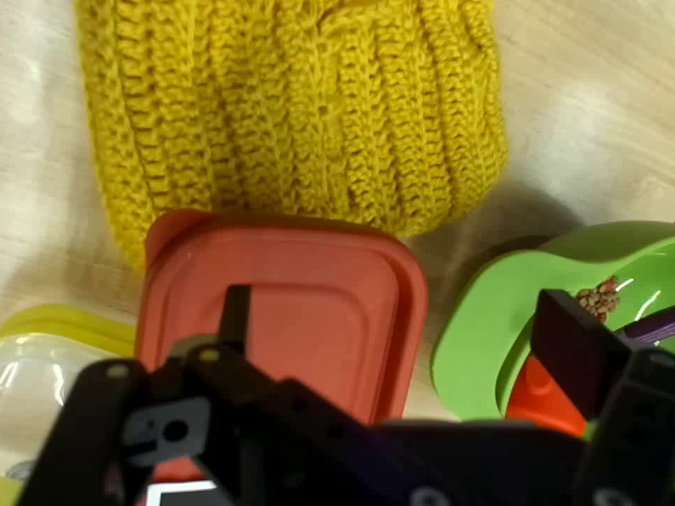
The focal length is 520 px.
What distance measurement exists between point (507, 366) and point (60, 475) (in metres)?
0.231

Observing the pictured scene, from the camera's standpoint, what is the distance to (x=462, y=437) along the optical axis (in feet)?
0.310

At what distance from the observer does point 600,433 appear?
8.8cm

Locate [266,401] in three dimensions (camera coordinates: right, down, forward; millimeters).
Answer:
(-13, 26, 91)

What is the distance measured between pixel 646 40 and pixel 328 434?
0.332 meters

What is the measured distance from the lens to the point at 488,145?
277mm

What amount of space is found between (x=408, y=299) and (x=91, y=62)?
0.521 ft

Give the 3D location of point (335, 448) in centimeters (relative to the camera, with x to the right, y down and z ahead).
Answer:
(0.0, 3.1, 8.1)

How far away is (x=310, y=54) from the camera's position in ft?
0.717

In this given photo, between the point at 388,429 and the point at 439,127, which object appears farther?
the point at 439,127

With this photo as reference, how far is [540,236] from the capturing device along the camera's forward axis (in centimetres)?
33.6

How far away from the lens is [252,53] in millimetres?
211

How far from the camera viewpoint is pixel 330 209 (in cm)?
25.7

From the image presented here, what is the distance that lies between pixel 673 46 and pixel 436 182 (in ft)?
0.580

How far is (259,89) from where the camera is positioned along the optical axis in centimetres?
21.4

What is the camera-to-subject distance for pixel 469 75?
25.5 cm

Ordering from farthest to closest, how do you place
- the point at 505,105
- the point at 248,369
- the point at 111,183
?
the point at 505,105, the point at 111,183, the point at 248,369

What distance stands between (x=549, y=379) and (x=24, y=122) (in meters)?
0.287

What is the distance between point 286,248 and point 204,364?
0.085 meters

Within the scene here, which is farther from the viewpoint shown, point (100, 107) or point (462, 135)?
point (462, 135)

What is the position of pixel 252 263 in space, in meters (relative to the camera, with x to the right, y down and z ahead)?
(-0.032, 0.004, 0.189)

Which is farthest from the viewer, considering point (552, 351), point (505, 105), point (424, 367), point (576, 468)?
point (424, 367)

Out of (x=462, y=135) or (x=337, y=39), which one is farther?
(x=462, y=135)
